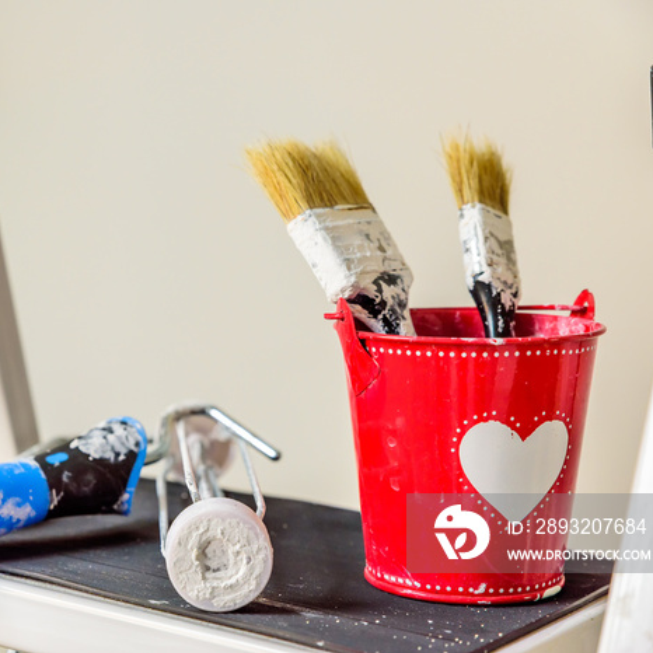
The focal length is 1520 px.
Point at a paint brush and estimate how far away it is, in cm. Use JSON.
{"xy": [485, 230], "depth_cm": 65.3}
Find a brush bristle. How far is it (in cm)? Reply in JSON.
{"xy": [304, 177], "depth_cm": 63.5}
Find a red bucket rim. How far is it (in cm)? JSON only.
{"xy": [572, 310], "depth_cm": 66.0}
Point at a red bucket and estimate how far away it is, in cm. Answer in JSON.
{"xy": [470, 440], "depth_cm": 61.4}
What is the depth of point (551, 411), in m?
0.617
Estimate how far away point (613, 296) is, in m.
0.847
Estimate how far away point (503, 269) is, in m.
0.653
